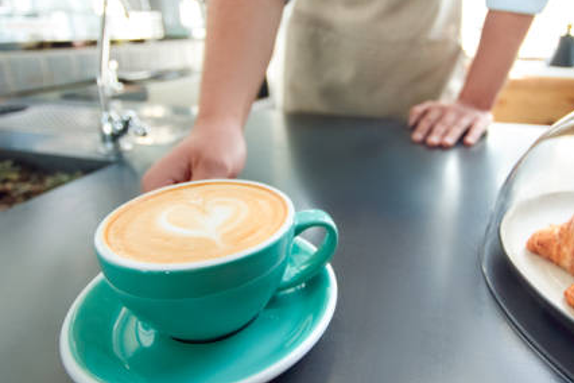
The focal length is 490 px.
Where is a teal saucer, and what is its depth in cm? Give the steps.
Location: (186, 366)
Edges: (65, 363), (324, 331)
Span in pixels = sqrt((324 - 65)^2 + (363 - 331)^2) = 261 px
Physical span ≈ 14.9 cm
Depth = focal length * physical span / span in pixels = 490 * 14.9 / 261 = 28.0 cm
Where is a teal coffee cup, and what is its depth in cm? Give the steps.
Location: (208, 255)
Edges: (103, 269), (337, 236)
Span in pixels = sqrt((337 - 103)^2 + (269 - 236)^2) = 236 px
Physical span ≈ 13.9 cm
Depth = focal length * physical span / span in pixels = 490 * 13.9 / 236 = 28.9 cm
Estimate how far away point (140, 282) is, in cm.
26.3
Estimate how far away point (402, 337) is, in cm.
30.9
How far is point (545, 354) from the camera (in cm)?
29.3
